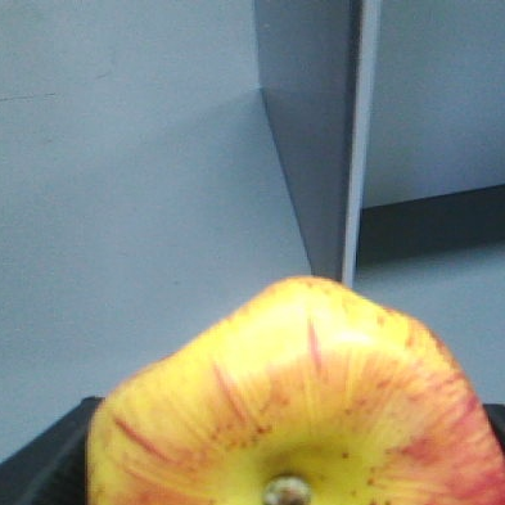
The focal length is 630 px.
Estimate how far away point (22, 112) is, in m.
1.639
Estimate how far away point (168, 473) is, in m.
0.087
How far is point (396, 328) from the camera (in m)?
0.096
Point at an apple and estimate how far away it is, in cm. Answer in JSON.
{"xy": [302, 465], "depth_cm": 9.2}
